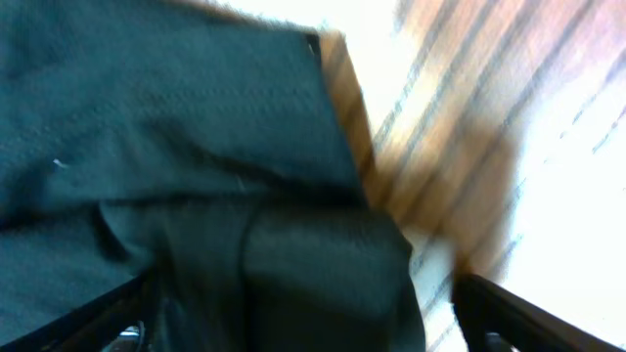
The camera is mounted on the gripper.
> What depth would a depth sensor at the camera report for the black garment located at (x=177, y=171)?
Roughly 82 millimetres.
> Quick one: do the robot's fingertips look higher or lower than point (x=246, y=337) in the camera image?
In the camera image, the robot's fingertips appear higher than point (x=246, y=337).
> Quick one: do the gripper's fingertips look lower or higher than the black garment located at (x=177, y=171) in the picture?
In the picture, the gripper's fingertips appear lower than the black garment located at (x=177, y=171).
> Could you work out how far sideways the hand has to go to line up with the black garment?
Probably 34 millimetres left.
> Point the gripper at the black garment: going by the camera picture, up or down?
Up, toward the black garment.
